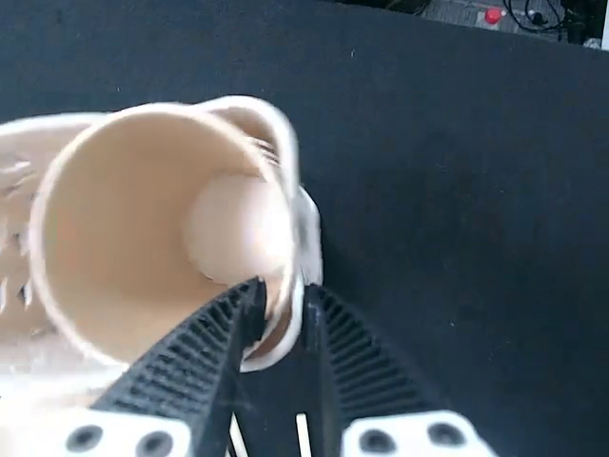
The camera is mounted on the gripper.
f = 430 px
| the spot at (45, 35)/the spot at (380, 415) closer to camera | spot at (380, 415) |
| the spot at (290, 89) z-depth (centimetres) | 30 |
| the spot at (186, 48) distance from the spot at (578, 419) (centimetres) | 34 |
